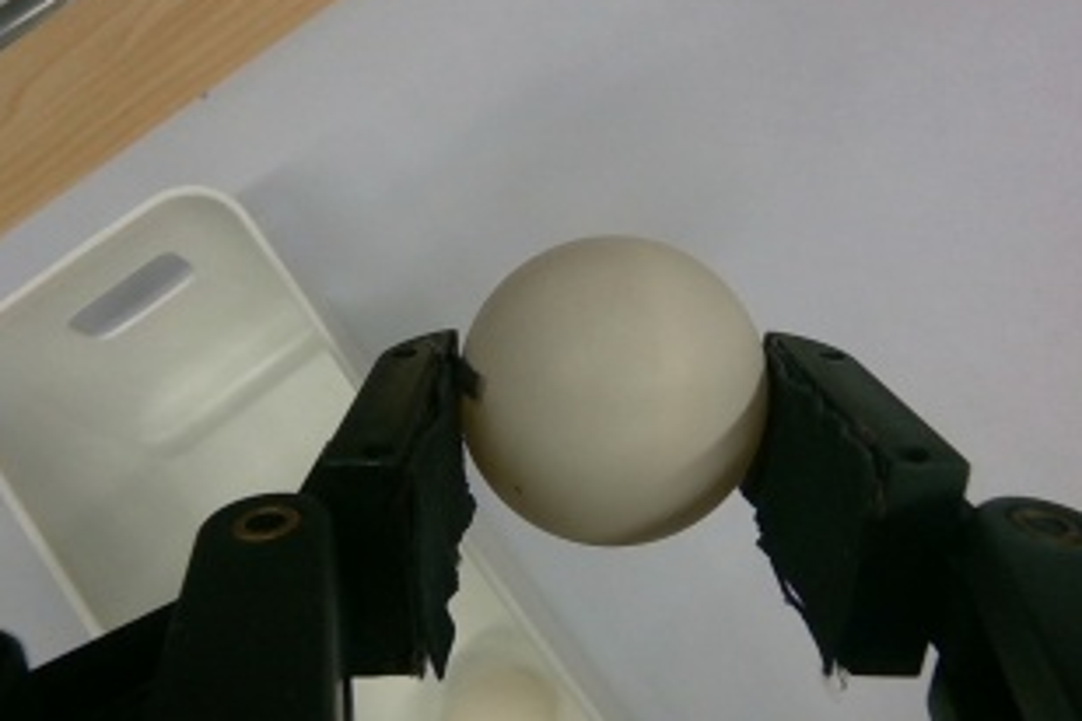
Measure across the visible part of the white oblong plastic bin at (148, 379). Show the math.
Physical span ≈ 12.3 cm
Opposite edges: (13, 498), (307, 302)
Apparent span = √((307 − 13)² + (498 − 302)²) = 353 px
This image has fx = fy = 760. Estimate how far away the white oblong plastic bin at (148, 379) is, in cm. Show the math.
Distance from the camera = focal length × physical span / apparent span = 760 × 12.3 / 353 = 26.5 cm
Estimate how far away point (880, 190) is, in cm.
30.8
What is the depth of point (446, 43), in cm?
32.7
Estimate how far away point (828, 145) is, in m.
0.312
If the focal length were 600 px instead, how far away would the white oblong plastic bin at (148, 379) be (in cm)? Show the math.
Distance from the camera = focal length × physical span / apparent span = 600 × 12.3 / 353 = 20.9 cm
